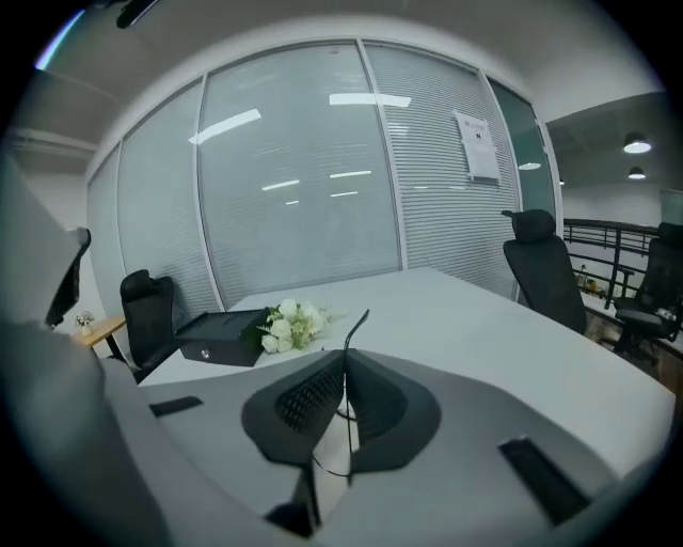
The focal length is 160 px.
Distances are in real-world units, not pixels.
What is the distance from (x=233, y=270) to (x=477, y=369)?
1.055 m

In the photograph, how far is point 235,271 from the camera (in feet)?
2.650

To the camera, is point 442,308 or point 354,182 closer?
point 442,308

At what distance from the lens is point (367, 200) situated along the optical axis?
2.547 ft

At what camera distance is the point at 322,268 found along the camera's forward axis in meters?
0.836

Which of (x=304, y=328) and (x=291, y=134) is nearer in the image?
(x=304, y=328)

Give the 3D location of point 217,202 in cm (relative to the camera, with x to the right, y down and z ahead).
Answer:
(-70.1, -38.2, 71.6)

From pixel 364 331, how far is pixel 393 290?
10.74 inches

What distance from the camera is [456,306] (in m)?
0.394

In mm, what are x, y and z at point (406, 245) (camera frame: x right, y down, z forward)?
(332, -142, 830)

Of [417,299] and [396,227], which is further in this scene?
[396,227]

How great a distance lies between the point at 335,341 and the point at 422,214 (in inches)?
31.05

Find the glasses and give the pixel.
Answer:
(356,327)

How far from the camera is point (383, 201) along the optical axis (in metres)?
0.782

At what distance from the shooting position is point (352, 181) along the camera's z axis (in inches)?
29.54

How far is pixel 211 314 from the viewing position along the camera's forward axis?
40.5 centimetres

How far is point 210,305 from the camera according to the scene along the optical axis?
32.77 inches

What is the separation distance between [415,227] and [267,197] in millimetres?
796
